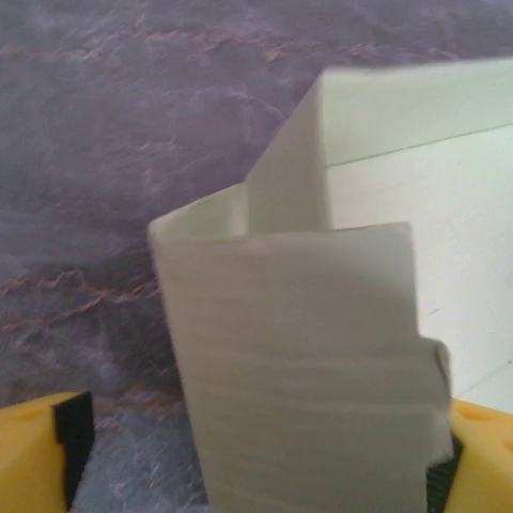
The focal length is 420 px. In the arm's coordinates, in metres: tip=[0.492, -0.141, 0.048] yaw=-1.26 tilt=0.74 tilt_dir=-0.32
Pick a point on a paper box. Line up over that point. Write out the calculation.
Paper box: pixel (344, 412)
Spot straight below the gripper: (248, 413)
Offset right in the picture ≈ 0.007 m
Offset up in the picture ≈ 0.004 m
Picture right, in the arm's axes = (cos(yaw), sin(yaw)) = (cos(-1.26), sin(-1.26)) = (0.306, -0.952)
Picture up, in the arm's axes = (-sin(yaw), cos(yaw)) = (0.952, 0.306)
Move = offset right × picture right + offset up × picture up = 0.007 × (0.306, -0.952) + 0.004 × (0.952, 0.306) = (0.006, -0.005) m
New position = tip + move = (0.492, -0.141) + (0.006, -0.005) = (0.498, -0.146) m
Distance to move = √(0.006² + (-0.005)²) = 0.008 m
Lined up before the move (within 0.02 m)? 0.008 < 0.02, so yes
